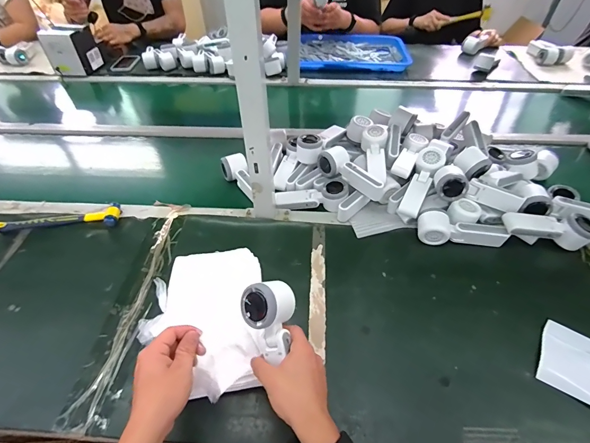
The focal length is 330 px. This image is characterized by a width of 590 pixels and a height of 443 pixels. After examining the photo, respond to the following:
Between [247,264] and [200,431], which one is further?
[247,264]

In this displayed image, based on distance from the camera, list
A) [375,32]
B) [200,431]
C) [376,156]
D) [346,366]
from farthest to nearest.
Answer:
[375,32] → [376,156] → [346,366] → [200,431]

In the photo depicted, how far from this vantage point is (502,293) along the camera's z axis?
1.912ft

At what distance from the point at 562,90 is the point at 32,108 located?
2446 millimetres

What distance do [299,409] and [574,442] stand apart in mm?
377

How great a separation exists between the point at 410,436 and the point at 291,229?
396mm

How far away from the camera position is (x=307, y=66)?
3.997 feet

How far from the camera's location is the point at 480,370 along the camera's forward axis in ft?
1.62

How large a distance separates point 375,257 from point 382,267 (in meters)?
0.03

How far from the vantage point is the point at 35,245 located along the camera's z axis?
2.195ft

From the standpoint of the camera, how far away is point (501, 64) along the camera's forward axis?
1.30 metres

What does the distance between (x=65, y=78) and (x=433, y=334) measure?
58.17 inches

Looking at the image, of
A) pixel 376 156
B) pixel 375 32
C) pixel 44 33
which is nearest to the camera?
pixel 376 156

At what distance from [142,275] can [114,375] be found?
6.97 inches

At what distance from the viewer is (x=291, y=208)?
2.396 feet

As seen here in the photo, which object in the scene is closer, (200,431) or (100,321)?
(200,431)

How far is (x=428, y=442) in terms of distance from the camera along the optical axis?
43.7cm

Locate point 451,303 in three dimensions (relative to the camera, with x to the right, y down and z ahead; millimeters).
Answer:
(271, 142, 571)

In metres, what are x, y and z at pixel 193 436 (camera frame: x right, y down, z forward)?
(-0.137, 0.291, 0.444)

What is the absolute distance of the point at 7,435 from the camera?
439 millimetres

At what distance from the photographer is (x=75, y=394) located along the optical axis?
0.48 meters

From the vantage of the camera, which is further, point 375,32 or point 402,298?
point 375,32

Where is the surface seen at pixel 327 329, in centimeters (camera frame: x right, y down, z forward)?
(5.4, 17.8, 54.4)
